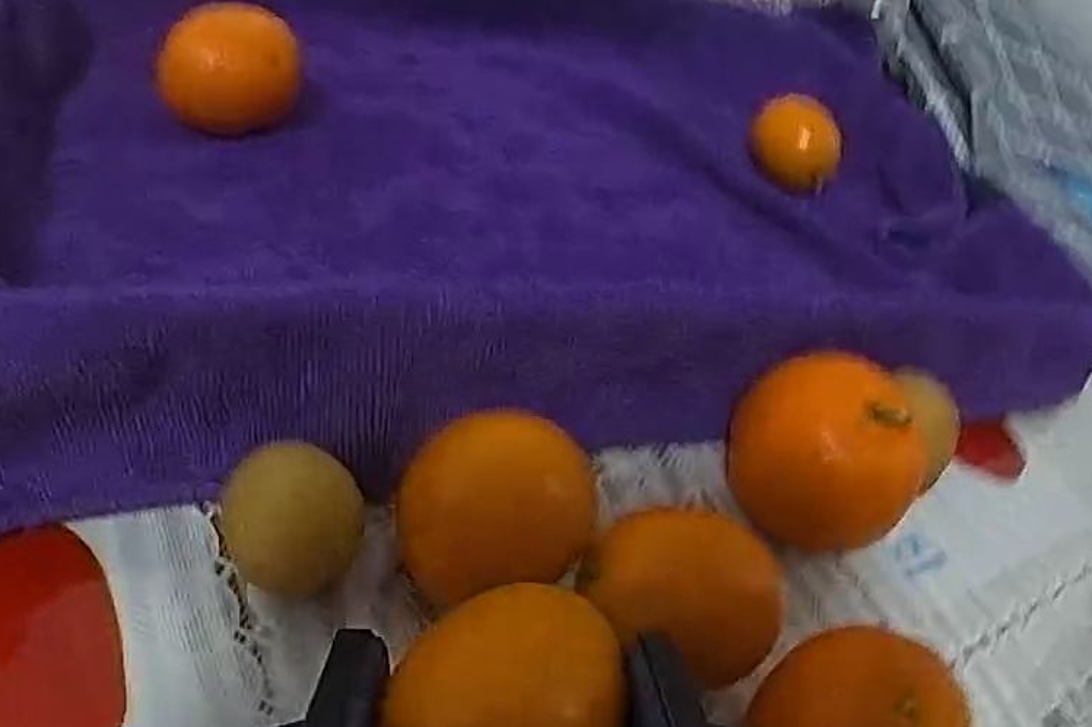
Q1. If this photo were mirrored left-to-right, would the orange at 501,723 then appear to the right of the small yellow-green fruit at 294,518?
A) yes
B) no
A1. B

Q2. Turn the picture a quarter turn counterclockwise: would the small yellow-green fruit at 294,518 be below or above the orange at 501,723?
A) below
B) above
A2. A

